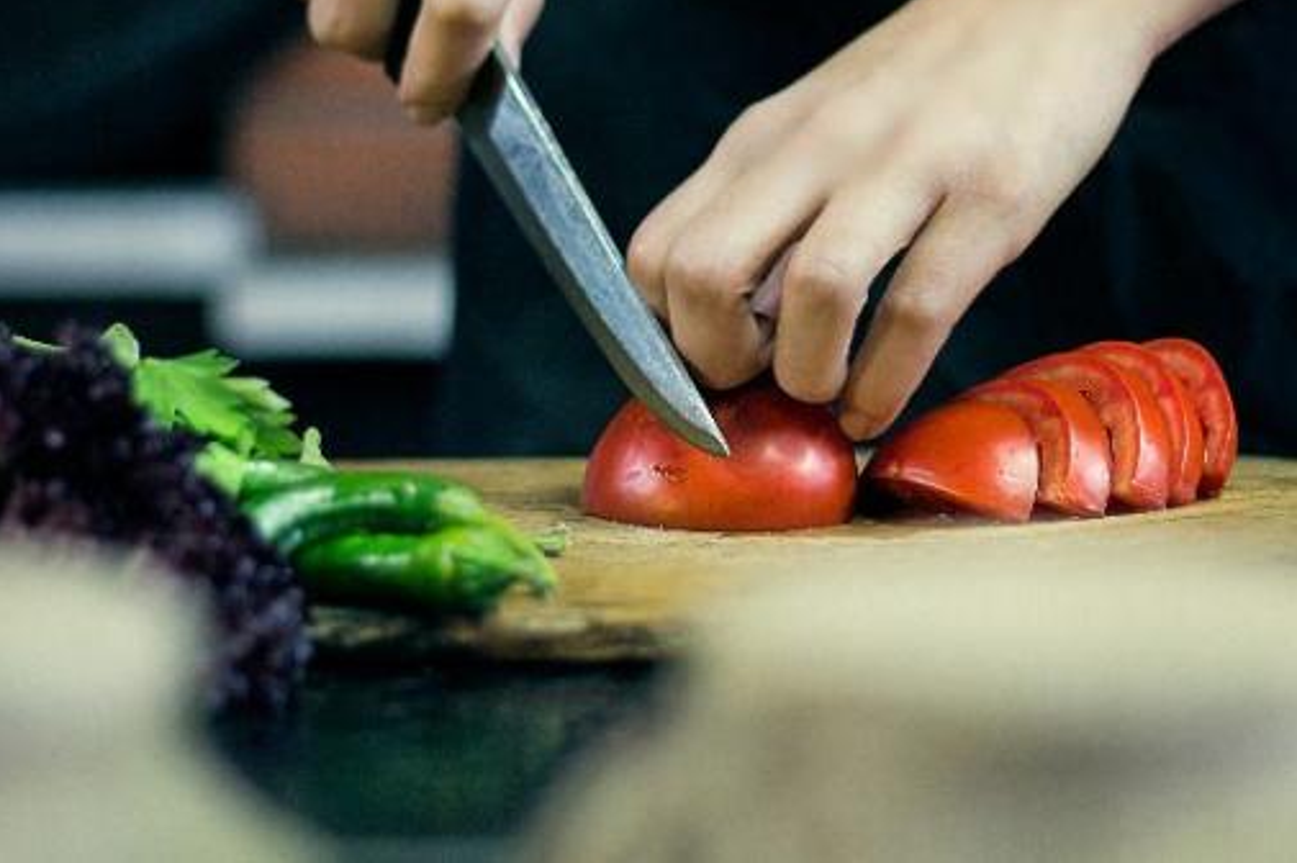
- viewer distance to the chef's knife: 1.130 m
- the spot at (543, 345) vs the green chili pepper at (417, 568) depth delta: 0.394 m
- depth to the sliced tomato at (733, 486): 1.124 m
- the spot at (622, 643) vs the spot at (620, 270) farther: the spot at (620, 270)
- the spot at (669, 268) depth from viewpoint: 1.119 m
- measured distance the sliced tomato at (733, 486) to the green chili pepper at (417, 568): 0.158 m
